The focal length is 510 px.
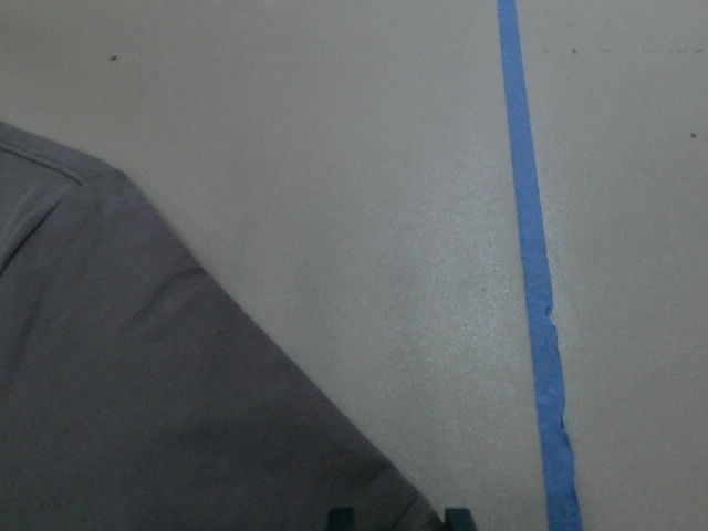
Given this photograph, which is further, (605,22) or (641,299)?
(605,22)

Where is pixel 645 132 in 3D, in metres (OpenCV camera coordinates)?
(0.132, -0.060, 0.232)

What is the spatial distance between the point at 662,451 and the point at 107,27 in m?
0.344

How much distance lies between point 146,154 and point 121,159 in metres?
0.012

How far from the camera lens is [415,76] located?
26.1 cm

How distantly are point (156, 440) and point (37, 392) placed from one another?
0.052 m

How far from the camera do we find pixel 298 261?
0.208 meters

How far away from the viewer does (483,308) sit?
0.192 metres

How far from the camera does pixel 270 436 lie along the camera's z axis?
173 millimetres

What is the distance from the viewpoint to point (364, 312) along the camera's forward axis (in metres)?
0.195

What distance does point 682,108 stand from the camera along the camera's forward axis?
238 millimetres

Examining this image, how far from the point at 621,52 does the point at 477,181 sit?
0.116m

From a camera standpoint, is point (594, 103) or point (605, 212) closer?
point (605, 212)

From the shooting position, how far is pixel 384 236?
0.695ft

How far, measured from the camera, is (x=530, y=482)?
0.526 ft

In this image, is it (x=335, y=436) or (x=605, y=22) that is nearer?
(x=335, y=436)

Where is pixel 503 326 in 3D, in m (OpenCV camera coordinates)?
(0.055, 0.023, 0.188)
